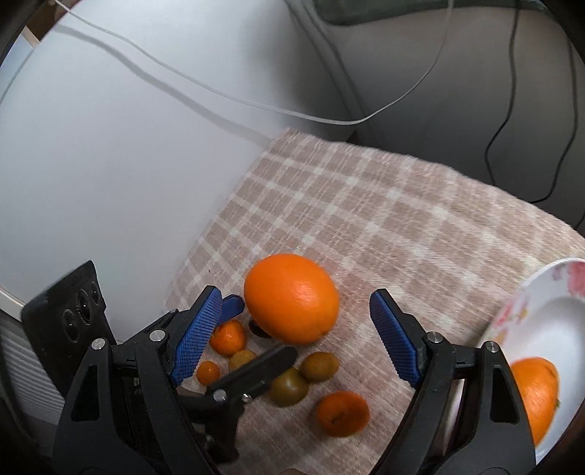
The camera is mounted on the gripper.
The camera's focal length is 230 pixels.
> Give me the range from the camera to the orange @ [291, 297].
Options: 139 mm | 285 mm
139 mm
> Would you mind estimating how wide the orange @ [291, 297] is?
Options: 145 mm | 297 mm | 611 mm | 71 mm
71 mm
